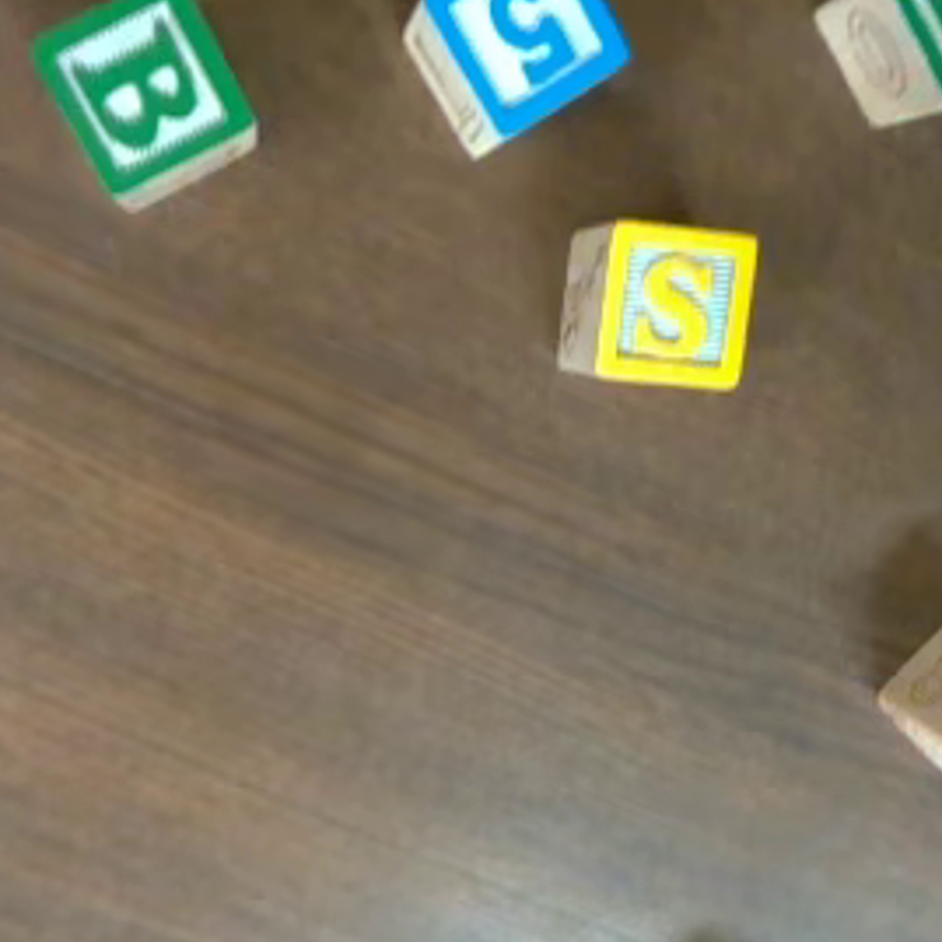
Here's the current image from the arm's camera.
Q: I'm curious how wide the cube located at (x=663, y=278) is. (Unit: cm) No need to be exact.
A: around 4 centimetres
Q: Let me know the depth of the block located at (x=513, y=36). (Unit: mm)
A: around 211 millimetres
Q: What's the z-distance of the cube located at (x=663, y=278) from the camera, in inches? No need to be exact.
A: around 9 inches
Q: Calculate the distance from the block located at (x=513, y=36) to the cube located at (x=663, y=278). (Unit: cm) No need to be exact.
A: around 5 centimetres
